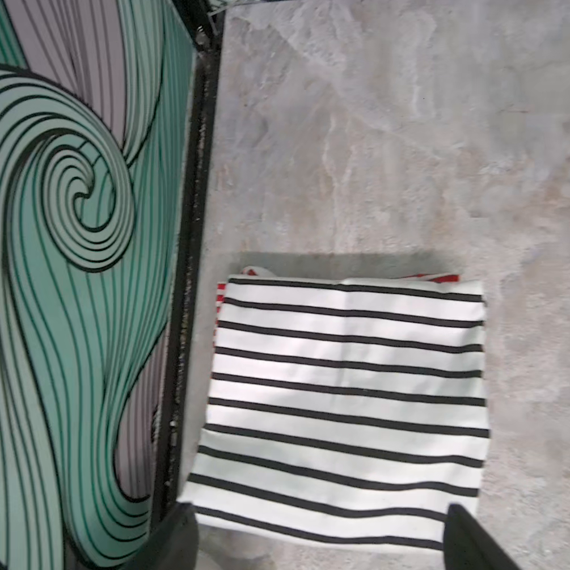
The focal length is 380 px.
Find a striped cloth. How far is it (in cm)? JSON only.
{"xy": [343, 447], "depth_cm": 26.1}
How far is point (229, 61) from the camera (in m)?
0.401
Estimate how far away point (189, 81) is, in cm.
44.3
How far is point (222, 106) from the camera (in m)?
0.390
